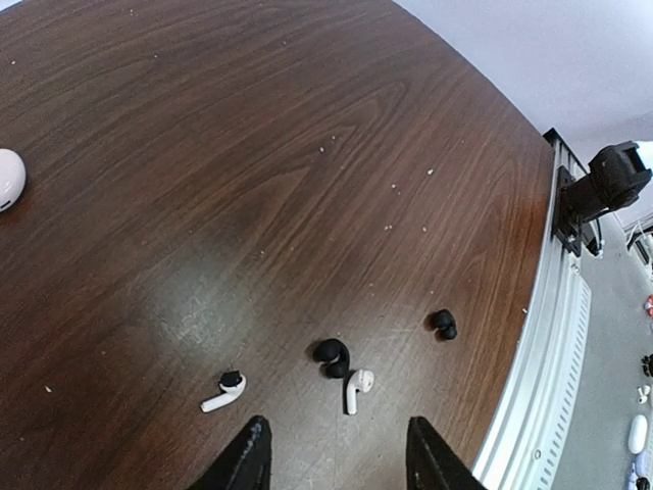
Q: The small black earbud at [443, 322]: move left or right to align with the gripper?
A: left
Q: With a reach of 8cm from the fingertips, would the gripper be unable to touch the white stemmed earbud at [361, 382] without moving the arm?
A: Yep.
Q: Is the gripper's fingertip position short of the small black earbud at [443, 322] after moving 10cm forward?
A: Yep.
